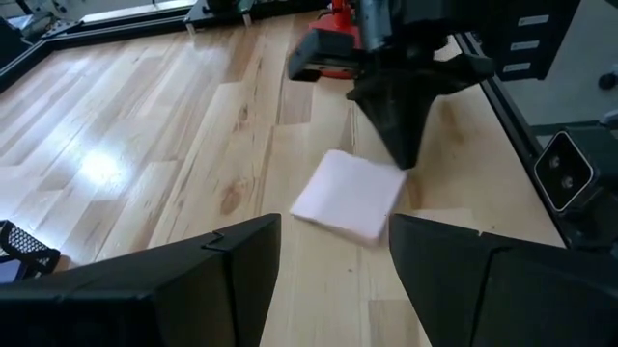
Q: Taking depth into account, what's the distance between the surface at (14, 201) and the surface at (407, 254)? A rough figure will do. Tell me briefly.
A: Close to 43 cm.
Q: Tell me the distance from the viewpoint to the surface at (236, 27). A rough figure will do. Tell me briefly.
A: It's roughly 56 cm from the lens.
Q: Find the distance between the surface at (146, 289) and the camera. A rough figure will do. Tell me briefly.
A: Somewhere near 4 cm.
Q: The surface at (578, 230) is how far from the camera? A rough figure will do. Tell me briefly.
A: Close to 21 cm.
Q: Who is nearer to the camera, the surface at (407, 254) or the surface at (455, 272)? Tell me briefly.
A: The surface at (455, 272) is closer.
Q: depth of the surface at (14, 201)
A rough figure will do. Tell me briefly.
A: Depth: 34 cm.
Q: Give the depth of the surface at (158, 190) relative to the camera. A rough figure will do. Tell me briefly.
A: The depth is 32 cm.
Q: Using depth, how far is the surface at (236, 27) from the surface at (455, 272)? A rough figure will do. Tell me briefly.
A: ~59 cm
